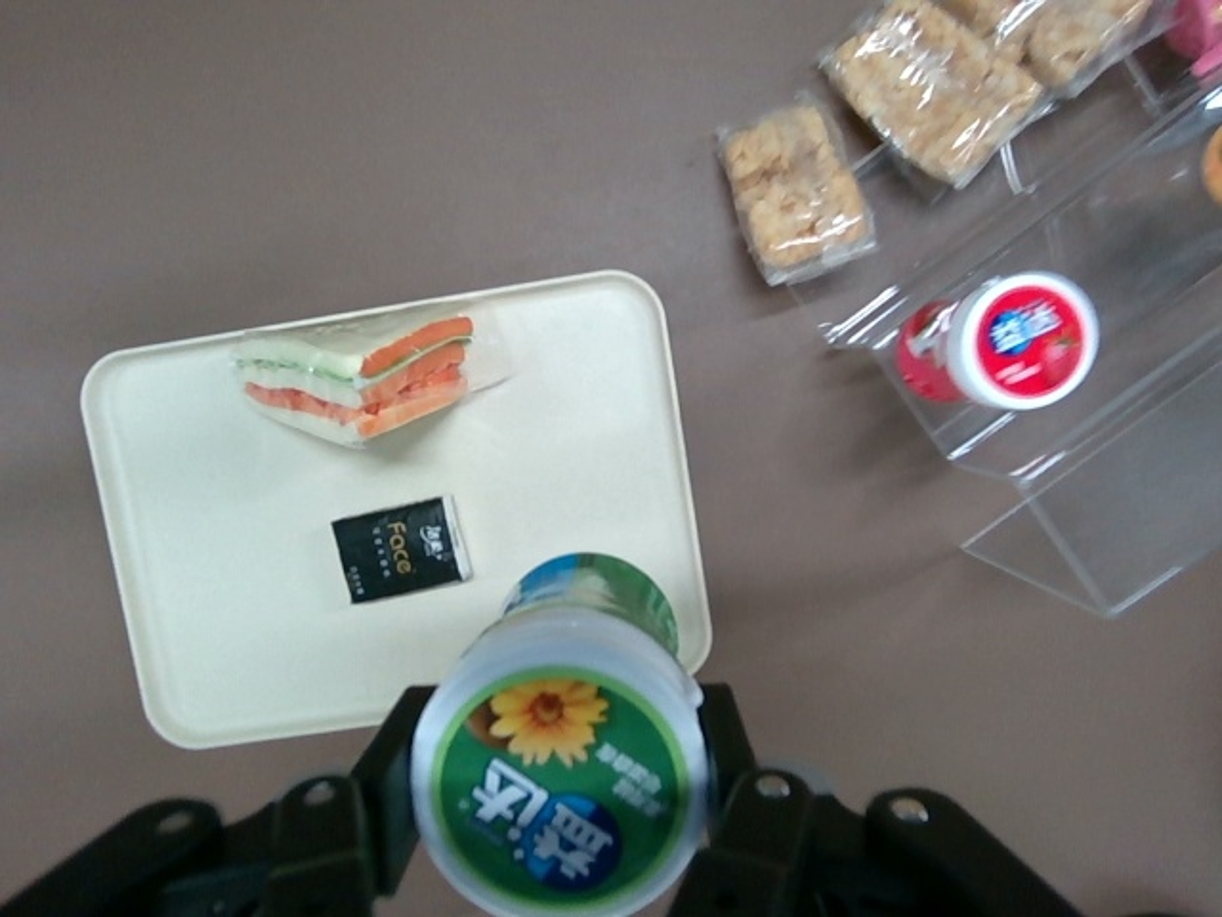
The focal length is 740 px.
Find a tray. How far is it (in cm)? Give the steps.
Pixel: (562, 459)
Endpoints: (112, 559), (685, 465)
Span in the image = √((685 - 112)² + (559 - 465)²) = 581 px
Real span ≈ 38.5 cm
Distance = focal length × real span / span in the image = 740 × 38.5 / 581 = 49.0 cm
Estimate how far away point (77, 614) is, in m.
0.492
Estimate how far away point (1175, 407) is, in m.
0.460
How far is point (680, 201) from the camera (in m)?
0.461
